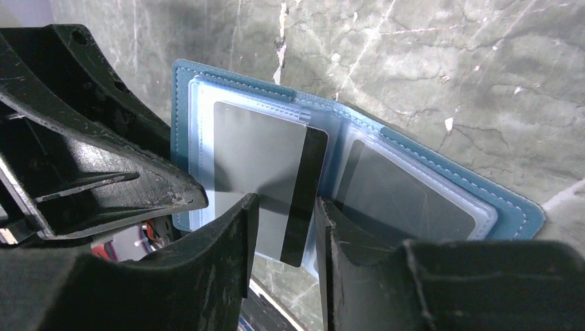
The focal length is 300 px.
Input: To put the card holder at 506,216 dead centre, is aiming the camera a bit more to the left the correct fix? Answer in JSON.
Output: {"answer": "no"}
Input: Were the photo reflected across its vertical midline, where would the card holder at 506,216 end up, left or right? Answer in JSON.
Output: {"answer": "left"}
